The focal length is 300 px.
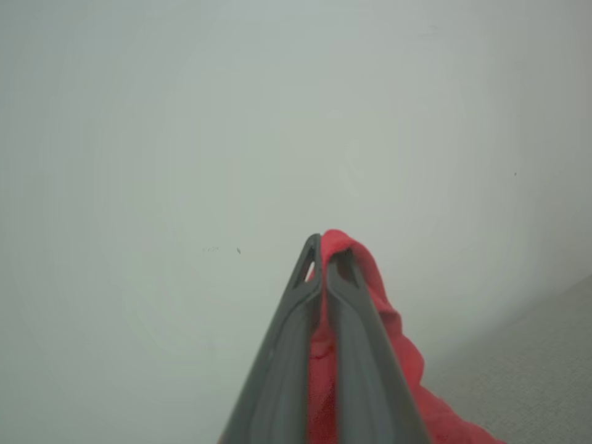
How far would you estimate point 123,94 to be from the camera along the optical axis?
437mm

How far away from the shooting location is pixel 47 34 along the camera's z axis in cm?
41.5

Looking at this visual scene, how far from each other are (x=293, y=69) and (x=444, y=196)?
0.351m

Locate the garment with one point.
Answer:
(388, 319)

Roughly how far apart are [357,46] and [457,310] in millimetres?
523

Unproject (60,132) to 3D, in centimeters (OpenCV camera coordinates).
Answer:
(-31.1, -11.9, 42.2)

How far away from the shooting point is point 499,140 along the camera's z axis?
0.577 metres

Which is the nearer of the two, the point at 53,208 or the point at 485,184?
the point at 53,208

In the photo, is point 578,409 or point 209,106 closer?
point 578,409

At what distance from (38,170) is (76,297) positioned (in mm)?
177

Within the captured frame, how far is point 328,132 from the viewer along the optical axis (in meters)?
0.502

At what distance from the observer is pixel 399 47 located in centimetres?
52.3

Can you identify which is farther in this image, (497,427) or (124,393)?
(124,393)

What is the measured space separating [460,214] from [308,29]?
1.397ft

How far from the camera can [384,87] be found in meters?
0.520

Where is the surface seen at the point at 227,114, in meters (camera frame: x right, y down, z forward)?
(-0.100, -0.161, 0.467)

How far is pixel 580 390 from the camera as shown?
29.6 cm

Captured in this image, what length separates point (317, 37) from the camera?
49.2 cm
